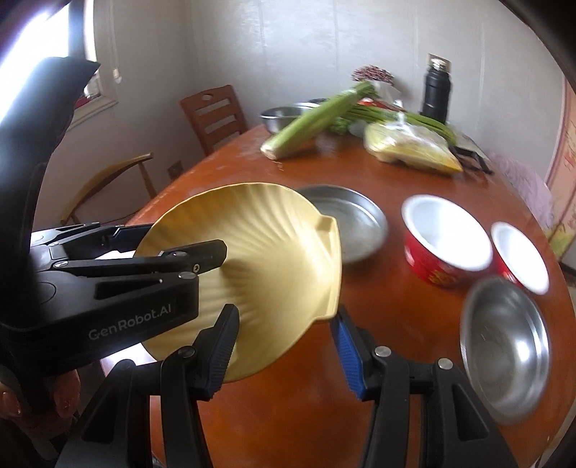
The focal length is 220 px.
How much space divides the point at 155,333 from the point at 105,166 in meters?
1.073

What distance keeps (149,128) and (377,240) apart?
120.9cm

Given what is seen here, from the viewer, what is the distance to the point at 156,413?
0.125 meters

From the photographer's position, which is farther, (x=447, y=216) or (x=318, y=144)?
(x=318, y=144)

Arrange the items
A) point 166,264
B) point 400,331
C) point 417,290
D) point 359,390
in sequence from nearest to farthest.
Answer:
1. point 359,390
2. point 166,264
3. point 400,331
4. point 417,290

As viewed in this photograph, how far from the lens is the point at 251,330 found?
0.124 meters

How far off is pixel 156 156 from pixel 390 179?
1153mm

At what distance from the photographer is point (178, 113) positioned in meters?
1.006

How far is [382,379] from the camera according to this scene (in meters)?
0.060

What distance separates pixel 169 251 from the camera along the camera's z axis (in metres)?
0.102

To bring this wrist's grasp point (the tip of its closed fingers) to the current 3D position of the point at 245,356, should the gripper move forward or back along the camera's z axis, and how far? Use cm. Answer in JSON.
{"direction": "back", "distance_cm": 2.0}

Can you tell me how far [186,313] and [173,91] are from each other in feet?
4.564

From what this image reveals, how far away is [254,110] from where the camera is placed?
44.19 inches

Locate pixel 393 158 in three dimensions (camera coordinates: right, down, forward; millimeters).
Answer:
(215, -185, 377)

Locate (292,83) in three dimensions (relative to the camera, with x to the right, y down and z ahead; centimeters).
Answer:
(3.5, -91.0, 94.1)

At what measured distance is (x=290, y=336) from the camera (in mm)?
112

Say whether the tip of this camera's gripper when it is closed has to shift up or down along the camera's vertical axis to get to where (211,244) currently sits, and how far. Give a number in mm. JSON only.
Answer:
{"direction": "up", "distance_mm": 41}

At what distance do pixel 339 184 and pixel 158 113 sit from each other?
113.6cm

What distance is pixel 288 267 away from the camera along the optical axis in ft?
0.479

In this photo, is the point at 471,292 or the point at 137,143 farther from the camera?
the point at 137,143

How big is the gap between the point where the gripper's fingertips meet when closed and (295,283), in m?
0.019

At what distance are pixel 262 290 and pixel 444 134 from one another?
678 mm

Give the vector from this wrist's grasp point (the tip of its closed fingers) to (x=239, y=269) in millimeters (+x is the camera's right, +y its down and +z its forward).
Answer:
(-34, -24, 23)

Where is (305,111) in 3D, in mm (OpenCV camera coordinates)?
(54, -392, 529)

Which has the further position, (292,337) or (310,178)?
(310,178)

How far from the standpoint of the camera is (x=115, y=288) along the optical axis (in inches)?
2.38

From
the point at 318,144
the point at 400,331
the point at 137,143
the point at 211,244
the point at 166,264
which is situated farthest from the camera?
the point at 137,143
